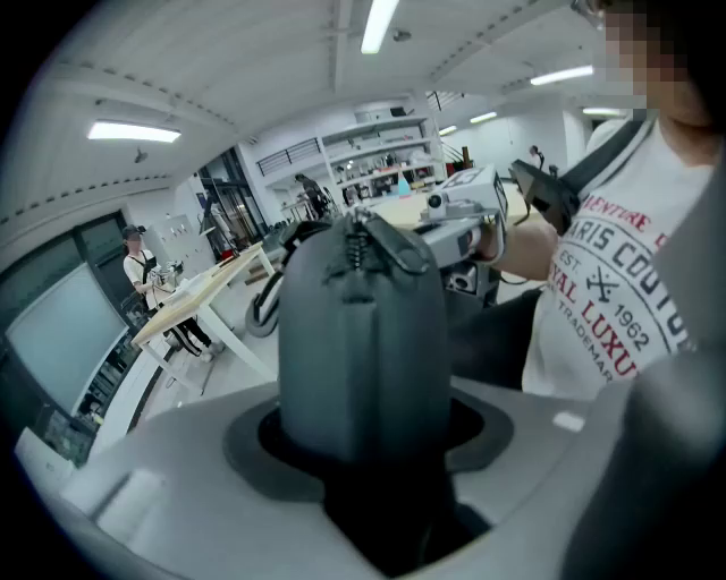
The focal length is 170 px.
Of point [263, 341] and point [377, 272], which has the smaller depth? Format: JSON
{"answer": "point [377, 272]"}
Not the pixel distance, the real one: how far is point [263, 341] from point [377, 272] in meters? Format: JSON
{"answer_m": 1.697}
